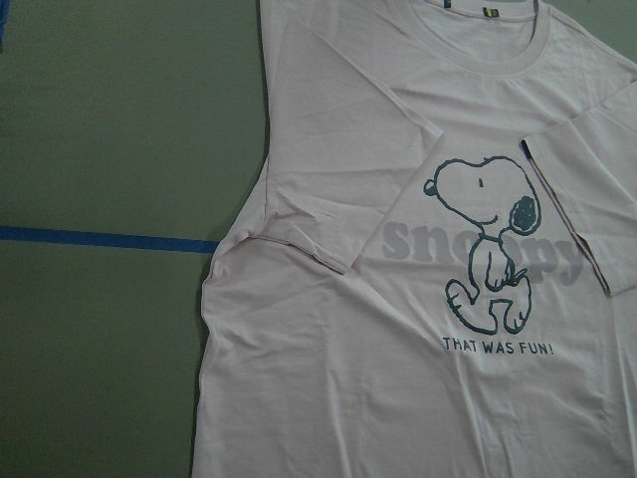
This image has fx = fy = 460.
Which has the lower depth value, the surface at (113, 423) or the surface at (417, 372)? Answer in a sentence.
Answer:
I'd say the surface at (113, 423).
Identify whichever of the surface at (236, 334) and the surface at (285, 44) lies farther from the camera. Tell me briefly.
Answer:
The surface at (285, 44), I'd say.
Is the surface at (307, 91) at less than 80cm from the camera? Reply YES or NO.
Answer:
YES
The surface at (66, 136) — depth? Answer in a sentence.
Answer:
It's about 35.9cm away.
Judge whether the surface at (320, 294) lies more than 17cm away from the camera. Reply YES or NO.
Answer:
YES
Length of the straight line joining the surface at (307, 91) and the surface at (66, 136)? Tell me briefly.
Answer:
About 20.2cm, straight-line.
